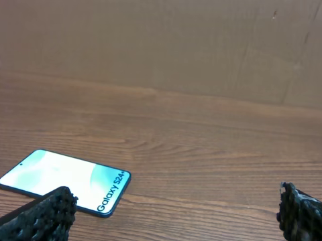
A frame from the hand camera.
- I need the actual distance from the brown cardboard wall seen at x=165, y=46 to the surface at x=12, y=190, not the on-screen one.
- 0.438 m.
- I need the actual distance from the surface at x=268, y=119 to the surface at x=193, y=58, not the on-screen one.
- 0.246 m.
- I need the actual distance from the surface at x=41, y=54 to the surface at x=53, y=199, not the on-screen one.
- 0.623 m.
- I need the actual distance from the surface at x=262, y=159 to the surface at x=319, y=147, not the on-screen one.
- 0.157 m.
